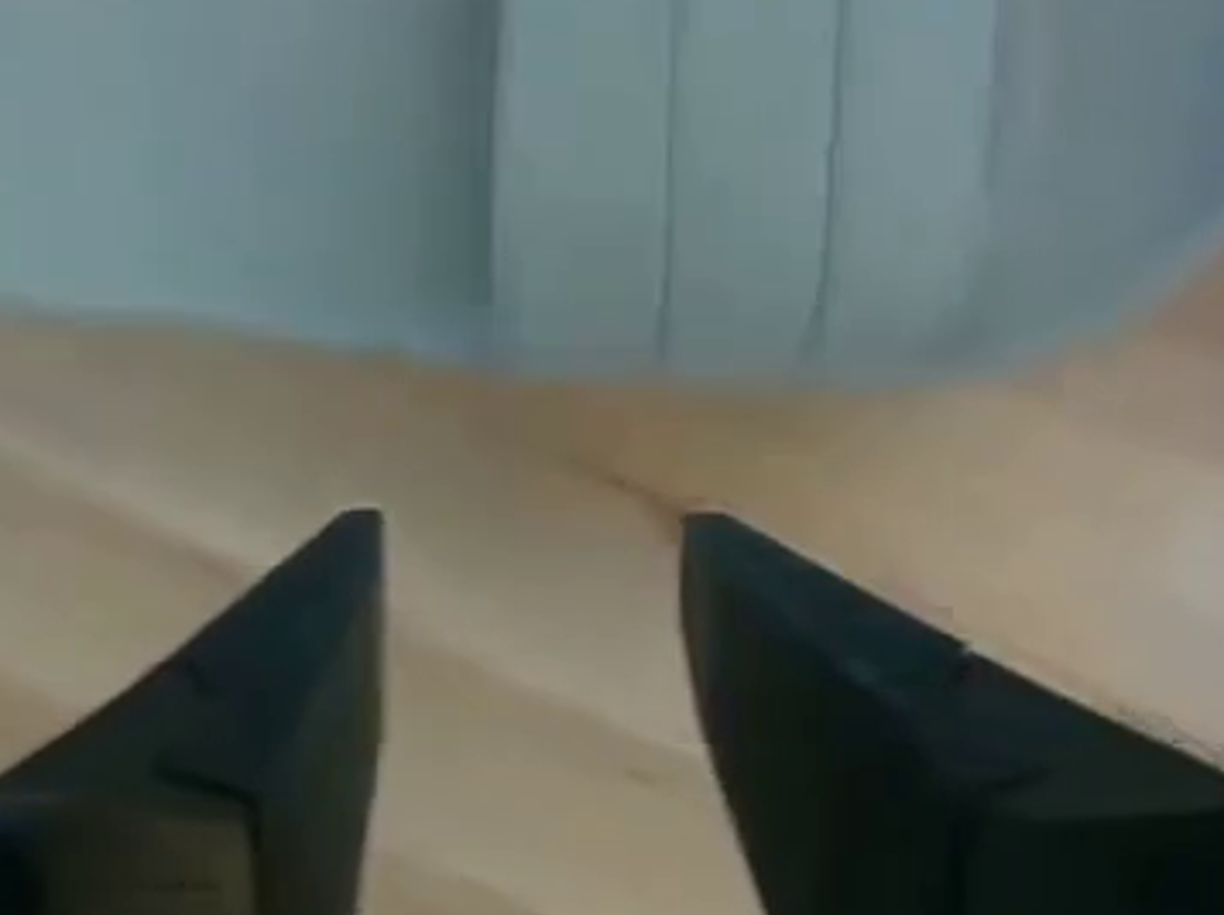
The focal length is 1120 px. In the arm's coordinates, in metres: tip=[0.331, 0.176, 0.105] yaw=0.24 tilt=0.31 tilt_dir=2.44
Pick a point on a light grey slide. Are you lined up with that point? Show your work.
Light grey slide: pixel (632, 66)
Going straight down, the gripper lands at: (618, 406)
Offset right in the image ≈ 0.003 m
Offset up in the image ≈ 0.055 m
Image right, in the arm's axes = (cos(yaw), sin(yaw)) = (cos(0.24), sin(0.24)) = (0.971, 0.238)
Image up, in the arm's axes = (-sin(yaw), cos(yaw)) = (-0.238, 0.971)
Move = offset right × image right + offset up × image up = 0.003 × (0.971, 0.238) + 0.055 × (-0.238, 0.971) = (-0.010, 0.054) m
Goal = tip + move = (0.331, 0.176) + (-0.010, 0.054) = (0.321, 0.230) m
Length of the move = √((-0.010)² + 0.054²) = 0.055 m
Lined up (within 0.02 m)? 0.055 ≥ 0.02, so no
